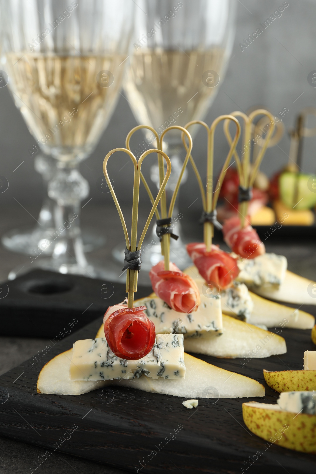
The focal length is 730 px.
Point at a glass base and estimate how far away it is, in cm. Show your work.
Location: (59, 269)
Edges: (11, 269), (124, 282)
Size in the image = √((124 - 11)² + (282 - 269)²) = 114 px
Actual size ≈ 6.8 cm
Depth = focal length · actual size / size in the image = 730 · 6.8 / 114 = 43.5 cm
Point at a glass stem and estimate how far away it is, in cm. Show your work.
Location: (68, 213)
Edges: (67, 161), (67, 271)
Size in the image = 271 - 161 = 110 px
Actual size ≈ 6.7 cm
Depth = focal length · actual size / size in the image = 730 · 6.7 / 110 = 44.5 cm
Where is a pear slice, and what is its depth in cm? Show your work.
Location: (185, 387)
Edges: (39, 377), (263, 387)
Size in the image = √((263 - 39)² + (387 - 377)²) = 224 px
Actual size ≈ 7.8 cm
Depth = focal length · actual size / size in the image = 730 · 7.8 / 224 = 25.4 cm
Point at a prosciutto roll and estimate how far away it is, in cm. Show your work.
Location: (129, 332)
Edges: (112, 306), (144, 355)
Size in the image = √((144 - 112)² + (355 - 306)²) = 59 px
Actual size ≈ 2.1 cm
Depth = focal length · actual size / size in the image = 730 · 2.1 / 59 = 26.0 cm
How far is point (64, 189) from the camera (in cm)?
43.0
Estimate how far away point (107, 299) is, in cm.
33.3
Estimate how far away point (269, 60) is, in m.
0.598
